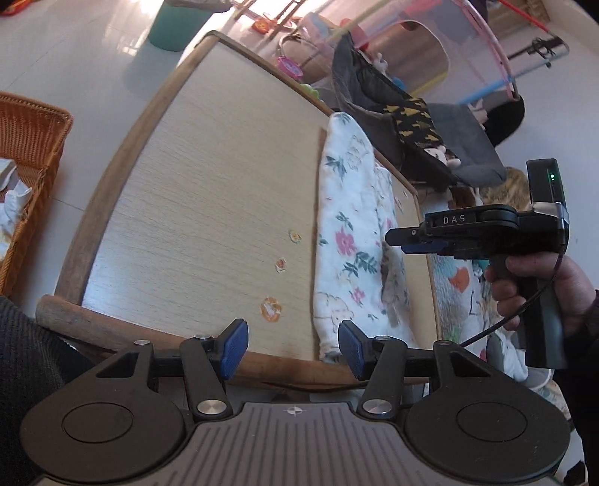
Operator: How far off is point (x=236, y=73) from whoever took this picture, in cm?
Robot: 28.0
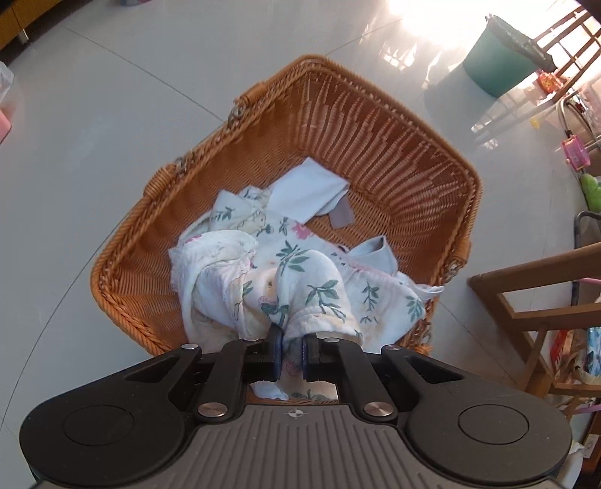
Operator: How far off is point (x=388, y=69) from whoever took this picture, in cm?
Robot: 54.7
